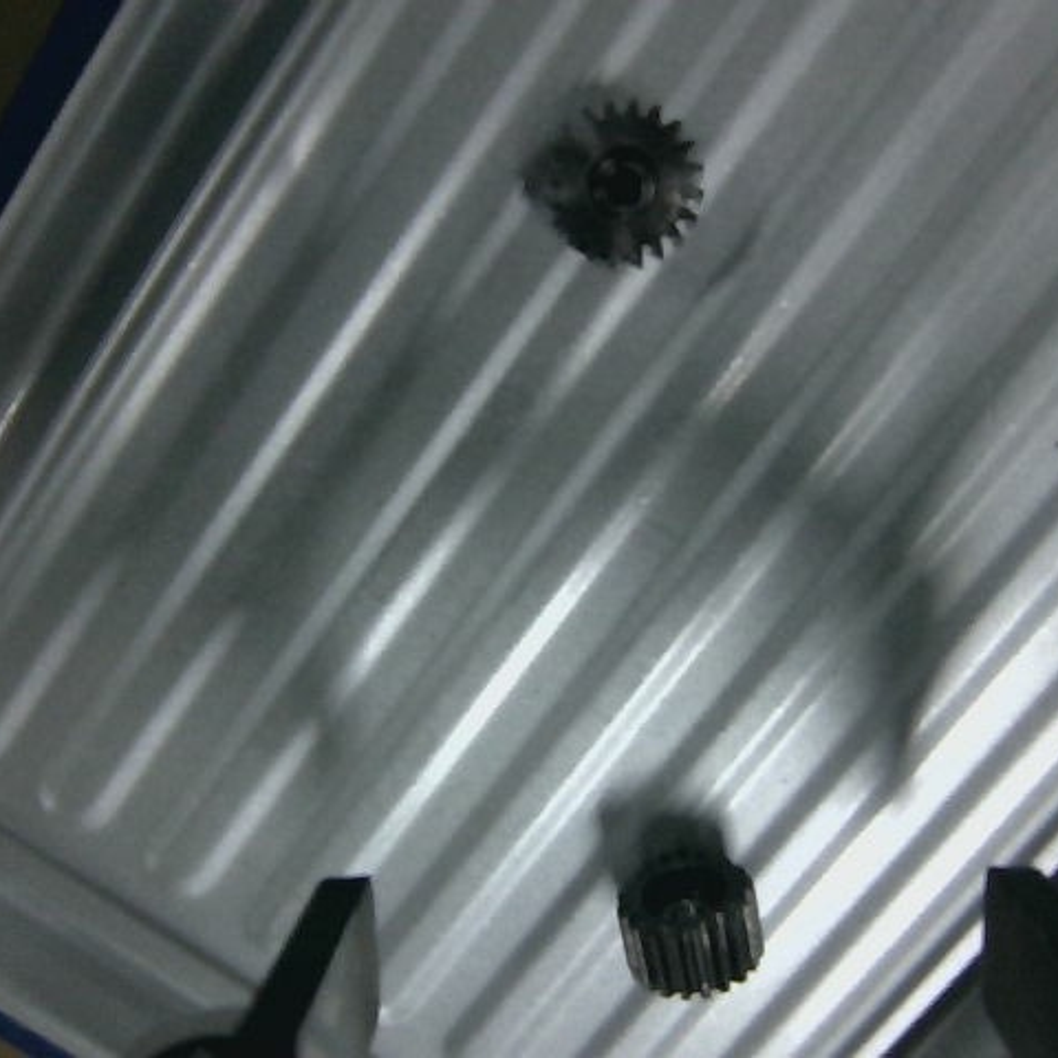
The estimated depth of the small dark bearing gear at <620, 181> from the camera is 13.6 cm.
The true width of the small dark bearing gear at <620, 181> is 2.1 cm.
